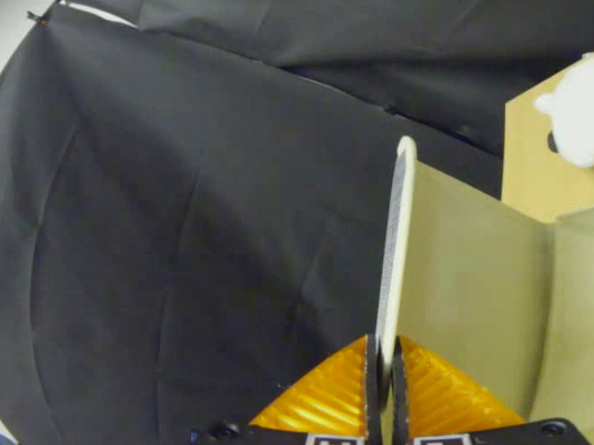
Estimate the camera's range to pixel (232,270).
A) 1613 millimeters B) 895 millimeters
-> B) 895 millimeters
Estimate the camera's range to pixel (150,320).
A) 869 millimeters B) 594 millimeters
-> A) 869 millimeters
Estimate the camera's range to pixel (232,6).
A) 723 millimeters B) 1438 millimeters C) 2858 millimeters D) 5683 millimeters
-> A) 723 millimeters
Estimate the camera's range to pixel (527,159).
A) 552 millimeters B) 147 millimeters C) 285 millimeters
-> A) 552 millimeters
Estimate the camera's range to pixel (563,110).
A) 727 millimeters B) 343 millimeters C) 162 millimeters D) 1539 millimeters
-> B) 343 millimeters
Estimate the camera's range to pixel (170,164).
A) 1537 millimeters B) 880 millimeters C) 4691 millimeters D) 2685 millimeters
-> B) 880 millimeters
